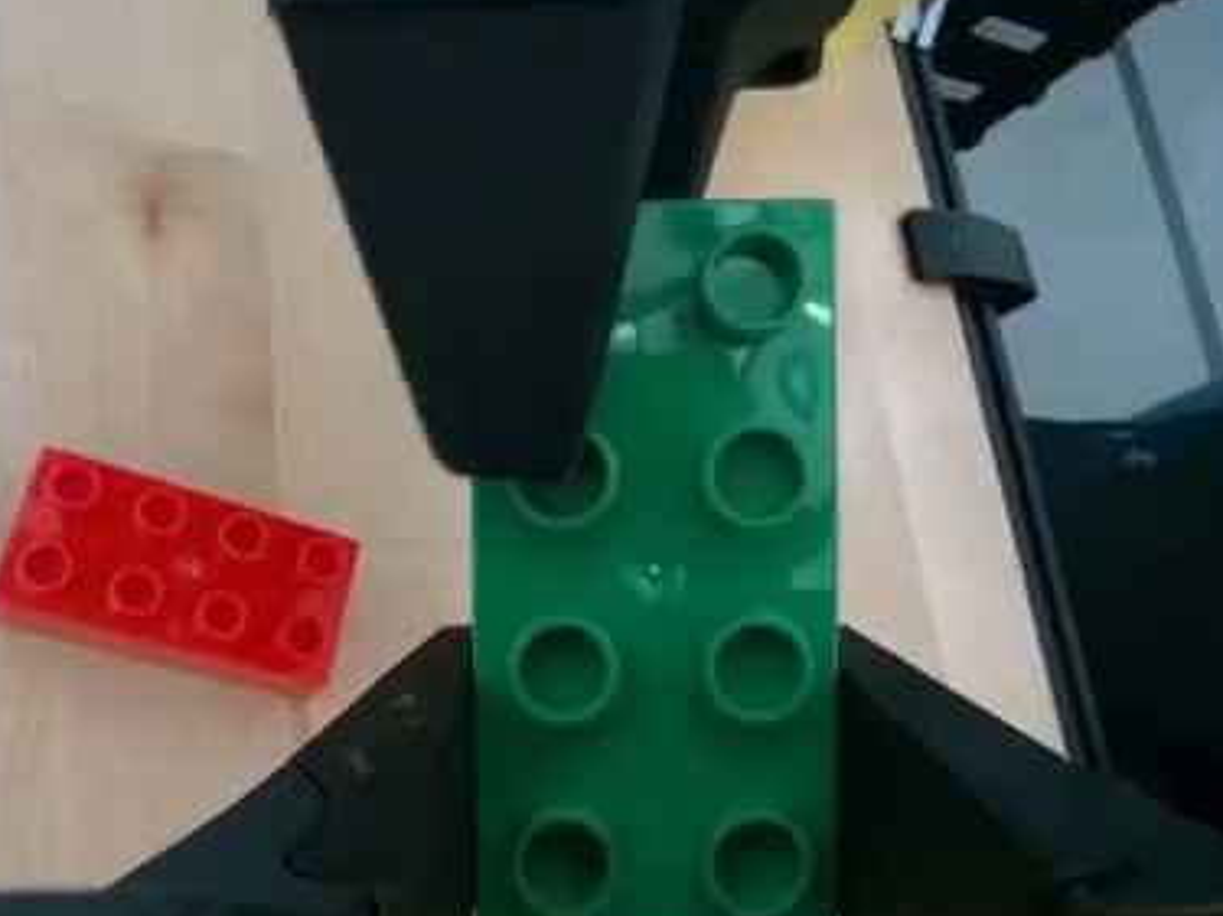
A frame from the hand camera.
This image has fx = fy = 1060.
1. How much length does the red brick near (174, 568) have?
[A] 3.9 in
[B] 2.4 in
B
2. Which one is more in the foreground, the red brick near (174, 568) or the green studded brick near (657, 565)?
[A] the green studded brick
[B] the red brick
A
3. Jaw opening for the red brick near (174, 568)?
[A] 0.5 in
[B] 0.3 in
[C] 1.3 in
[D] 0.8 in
C
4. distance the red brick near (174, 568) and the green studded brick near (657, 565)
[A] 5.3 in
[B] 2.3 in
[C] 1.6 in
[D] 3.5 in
A
